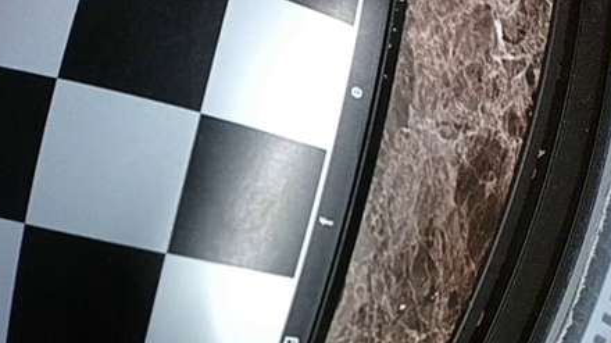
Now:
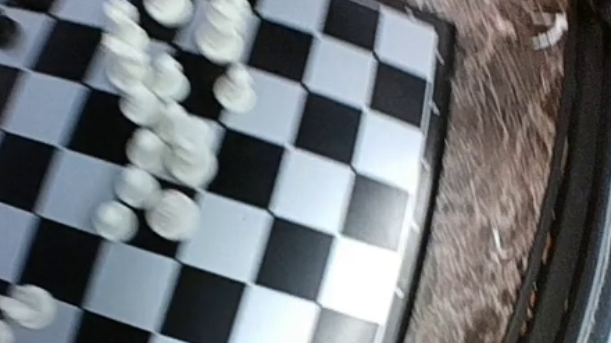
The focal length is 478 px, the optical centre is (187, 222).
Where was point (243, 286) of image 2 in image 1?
[51, 89]
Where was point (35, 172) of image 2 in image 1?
out of view
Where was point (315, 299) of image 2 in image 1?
[197, 105]
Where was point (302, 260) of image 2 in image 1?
[165, 31]
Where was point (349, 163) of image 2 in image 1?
out of view
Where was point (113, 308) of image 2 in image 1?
out of view
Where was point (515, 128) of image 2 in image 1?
out of view
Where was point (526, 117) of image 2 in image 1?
out of view
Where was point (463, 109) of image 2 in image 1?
out of view
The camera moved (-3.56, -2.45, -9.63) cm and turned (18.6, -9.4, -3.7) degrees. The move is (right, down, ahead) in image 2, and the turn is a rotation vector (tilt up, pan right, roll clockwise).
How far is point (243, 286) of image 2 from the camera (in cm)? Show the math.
In image 1: (51, 89)
Lens distortion: too large to triangulate
Estimated depth ≈ 19.8 cm
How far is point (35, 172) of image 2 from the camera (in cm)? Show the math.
In image 1: out of view, so can't triangulate
Estimated depth ≈ 20.3 cm
